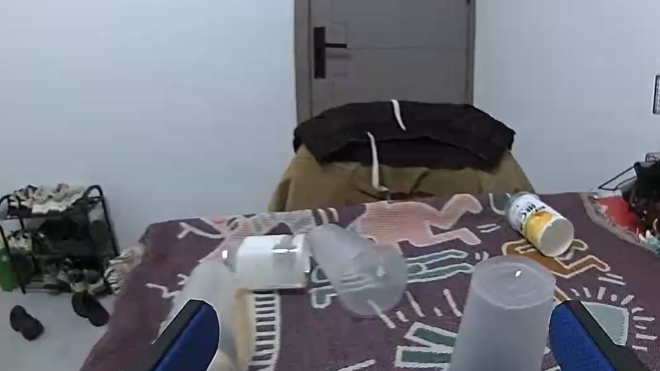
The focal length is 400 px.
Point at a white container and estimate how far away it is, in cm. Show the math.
Position in the image: (530, 214)
Edge pixels: (526, 238), (552, 207)
Size in pixels = √((552 - 526)² + (238 - 207)²) = 40 px
True size ≈ 6.0 cm
Distance from the camera = focal length × true size / size in pixels = 400 × 6.0 / 40 = 60.0 cm
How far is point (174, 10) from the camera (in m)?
1.46
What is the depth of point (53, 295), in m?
1.45
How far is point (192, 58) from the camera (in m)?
1.56
